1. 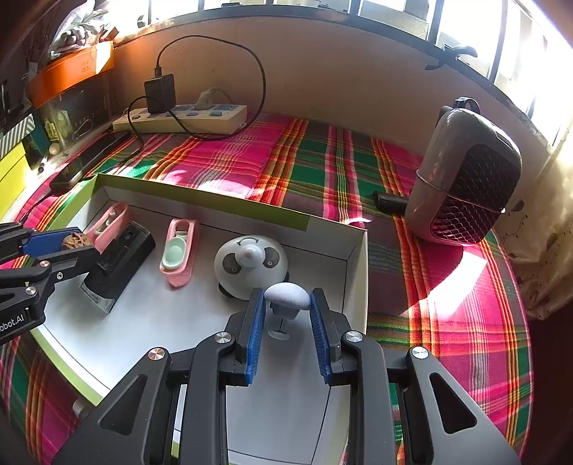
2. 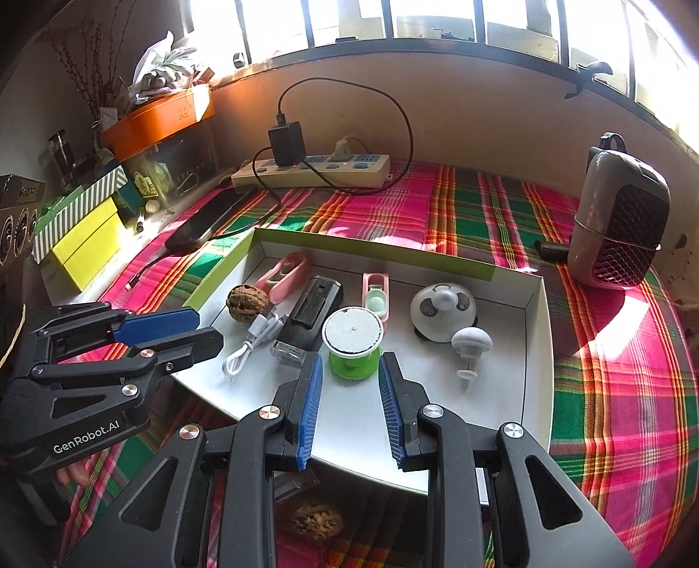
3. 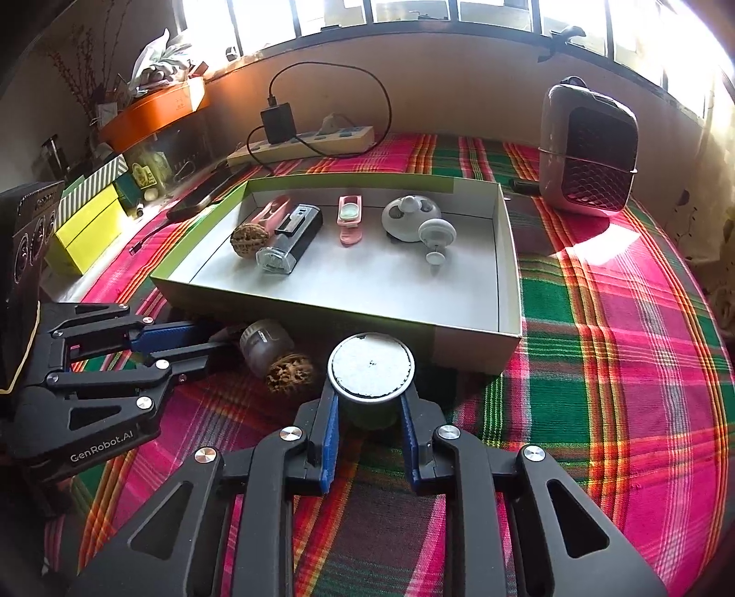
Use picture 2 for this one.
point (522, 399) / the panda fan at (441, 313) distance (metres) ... 0.079
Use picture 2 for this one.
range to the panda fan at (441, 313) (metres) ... 0.164
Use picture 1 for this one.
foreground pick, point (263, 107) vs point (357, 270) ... point (357, 270)
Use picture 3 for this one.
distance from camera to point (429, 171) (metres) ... 0.298
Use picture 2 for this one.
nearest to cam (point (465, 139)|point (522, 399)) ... point (522, 399)
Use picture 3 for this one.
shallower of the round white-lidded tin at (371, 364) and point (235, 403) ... round white-lidded tin at (371, 364)
